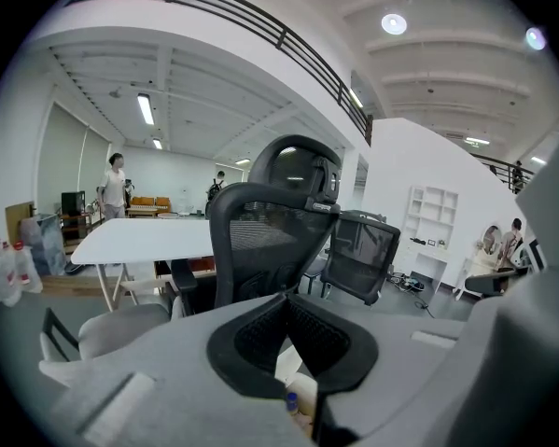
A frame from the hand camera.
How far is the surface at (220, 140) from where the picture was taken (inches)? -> 143.5 inches.
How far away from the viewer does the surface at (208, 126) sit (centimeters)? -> 284.1 centimeters.
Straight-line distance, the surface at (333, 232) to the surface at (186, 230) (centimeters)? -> 100.7 centimeters.
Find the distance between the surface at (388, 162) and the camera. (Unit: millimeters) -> 2624 millimeters.
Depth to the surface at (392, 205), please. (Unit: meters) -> 2.572 meters.
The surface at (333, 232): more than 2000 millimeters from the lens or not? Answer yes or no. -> No.
